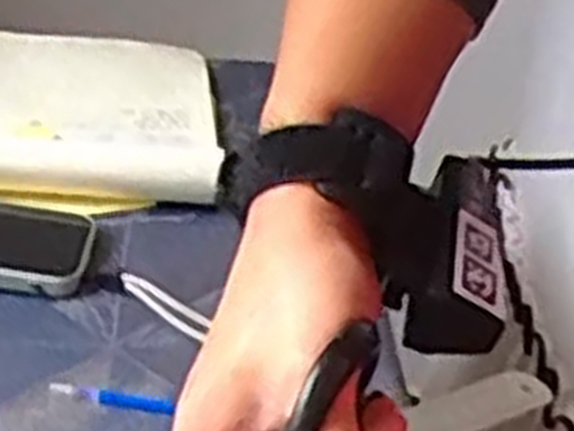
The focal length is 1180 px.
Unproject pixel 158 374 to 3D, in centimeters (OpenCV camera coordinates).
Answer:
(-6.0, 7.3, 54.7)

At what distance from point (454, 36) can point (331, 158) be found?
0.265ft

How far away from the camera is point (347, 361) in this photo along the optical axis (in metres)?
0.35

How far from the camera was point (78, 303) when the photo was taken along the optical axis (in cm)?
59.8

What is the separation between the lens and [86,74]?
850mm

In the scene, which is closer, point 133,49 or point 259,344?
point 259,344

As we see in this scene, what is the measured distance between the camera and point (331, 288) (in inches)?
14.32

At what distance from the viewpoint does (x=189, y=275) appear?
62.9 centimetres

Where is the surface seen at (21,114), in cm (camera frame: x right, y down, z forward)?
(-17.5, -6.6, 76.8)

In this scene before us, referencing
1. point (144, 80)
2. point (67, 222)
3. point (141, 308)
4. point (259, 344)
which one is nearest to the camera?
point (259, 344)

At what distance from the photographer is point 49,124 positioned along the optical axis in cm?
75.9

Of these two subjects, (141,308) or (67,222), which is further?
(67,222)

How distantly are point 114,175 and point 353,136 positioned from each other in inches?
13.03

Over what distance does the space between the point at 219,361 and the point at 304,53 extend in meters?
0.11

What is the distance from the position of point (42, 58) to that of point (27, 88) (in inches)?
2.34

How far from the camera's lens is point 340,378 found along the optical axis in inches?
13.58

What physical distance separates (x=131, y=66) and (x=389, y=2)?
483 millimetres

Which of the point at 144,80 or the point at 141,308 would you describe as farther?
the point at 144,80

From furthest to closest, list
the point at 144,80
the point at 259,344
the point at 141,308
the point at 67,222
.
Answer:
the point at 144,80, the point at 67,222, the point at 141,308, the point at 259,344

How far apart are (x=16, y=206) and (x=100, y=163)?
66 millimetres

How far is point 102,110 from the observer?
0.79 m

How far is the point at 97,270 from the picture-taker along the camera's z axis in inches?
24.68

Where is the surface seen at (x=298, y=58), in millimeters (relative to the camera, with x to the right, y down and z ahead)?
(4, -54, 407)
